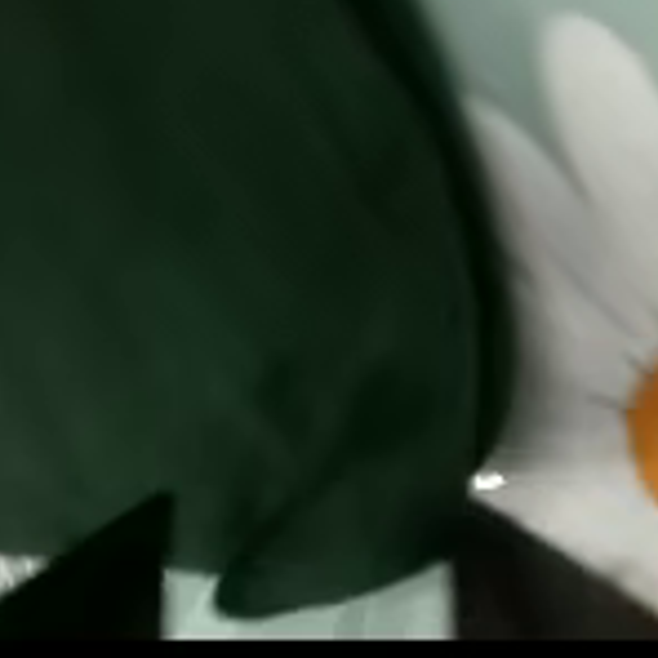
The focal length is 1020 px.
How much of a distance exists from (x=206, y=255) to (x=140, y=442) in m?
0.052

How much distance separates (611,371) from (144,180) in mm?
82

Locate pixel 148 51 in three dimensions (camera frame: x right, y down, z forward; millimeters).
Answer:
(-28, -43, 156)

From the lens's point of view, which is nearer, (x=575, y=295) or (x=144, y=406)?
(x=575, y=295)

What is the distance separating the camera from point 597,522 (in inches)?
6.74

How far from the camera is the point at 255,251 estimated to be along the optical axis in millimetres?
172

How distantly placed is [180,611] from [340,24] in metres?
0.145

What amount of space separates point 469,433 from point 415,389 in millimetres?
12

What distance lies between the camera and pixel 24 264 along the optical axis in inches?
7.64

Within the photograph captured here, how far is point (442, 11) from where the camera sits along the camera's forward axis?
0.432 feet

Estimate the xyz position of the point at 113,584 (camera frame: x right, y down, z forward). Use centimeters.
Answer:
(-3.2, 3.8, 15.0)

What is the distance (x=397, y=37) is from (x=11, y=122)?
0.073 meters

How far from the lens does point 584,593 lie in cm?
14.7

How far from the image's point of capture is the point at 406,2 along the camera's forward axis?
134 mm

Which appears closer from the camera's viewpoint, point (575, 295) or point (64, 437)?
point (575, 295)

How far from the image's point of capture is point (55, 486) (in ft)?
0.750

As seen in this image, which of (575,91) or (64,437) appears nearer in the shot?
(575,91)

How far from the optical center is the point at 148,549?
0.168 metres

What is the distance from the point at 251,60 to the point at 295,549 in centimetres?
10.3

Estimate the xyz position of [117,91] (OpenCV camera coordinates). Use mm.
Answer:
(-34, -38, 162)

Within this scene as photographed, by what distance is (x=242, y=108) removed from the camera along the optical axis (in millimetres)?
157
